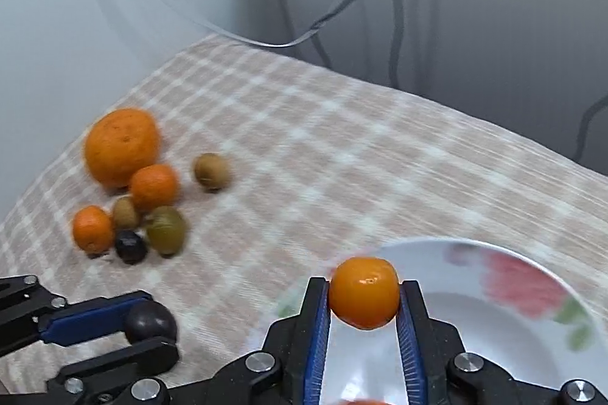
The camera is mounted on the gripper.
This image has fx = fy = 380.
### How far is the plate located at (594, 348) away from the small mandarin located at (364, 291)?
121 mm.

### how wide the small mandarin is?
22 mm.

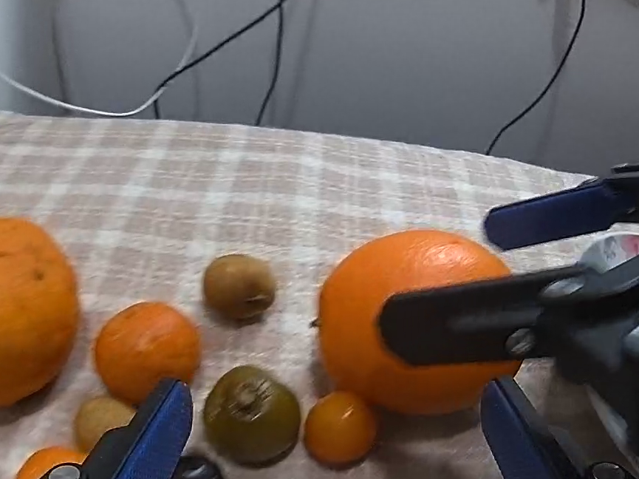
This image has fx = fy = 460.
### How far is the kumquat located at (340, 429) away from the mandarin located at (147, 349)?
67 mm.

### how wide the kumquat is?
24 mm.

